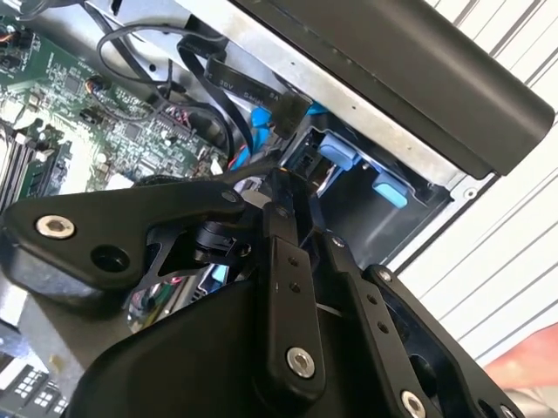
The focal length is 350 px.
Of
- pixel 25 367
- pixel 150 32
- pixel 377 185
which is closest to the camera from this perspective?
pixel 377 185

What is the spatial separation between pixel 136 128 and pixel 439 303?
1.157ft

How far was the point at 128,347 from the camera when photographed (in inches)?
2.49

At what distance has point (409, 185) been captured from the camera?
6.22 inches

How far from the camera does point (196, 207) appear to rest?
4.12 inches

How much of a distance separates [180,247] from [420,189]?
0.109 meters

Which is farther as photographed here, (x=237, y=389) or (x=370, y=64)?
(x=370, y=64)

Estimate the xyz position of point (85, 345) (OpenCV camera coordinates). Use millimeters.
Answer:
(-37, 27, 66)

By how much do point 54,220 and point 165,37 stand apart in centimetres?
15.2

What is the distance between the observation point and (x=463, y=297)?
367mm

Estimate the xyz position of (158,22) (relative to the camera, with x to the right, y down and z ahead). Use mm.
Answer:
(-65, -101, 187)

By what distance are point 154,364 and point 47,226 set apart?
0.038 metres

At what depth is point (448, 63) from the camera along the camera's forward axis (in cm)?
12.3

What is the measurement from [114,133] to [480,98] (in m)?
0.280

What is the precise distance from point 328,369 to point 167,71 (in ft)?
0.901

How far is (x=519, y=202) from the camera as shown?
1.029ft

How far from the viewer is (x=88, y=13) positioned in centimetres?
25.4

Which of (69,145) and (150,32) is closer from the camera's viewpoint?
(150,32)

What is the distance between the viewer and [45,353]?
0.069 m

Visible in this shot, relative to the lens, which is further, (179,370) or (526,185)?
(526,185)

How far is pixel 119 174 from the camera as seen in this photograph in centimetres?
31.4

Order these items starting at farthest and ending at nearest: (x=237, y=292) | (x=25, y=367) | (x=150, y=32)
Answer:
1. (x=25, y=367)
2. (x=150, y=32)
3. (x=237, y=292)

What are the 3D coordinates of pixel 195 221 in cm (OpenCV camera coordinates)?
(-2.5, 0.4, 10.4)
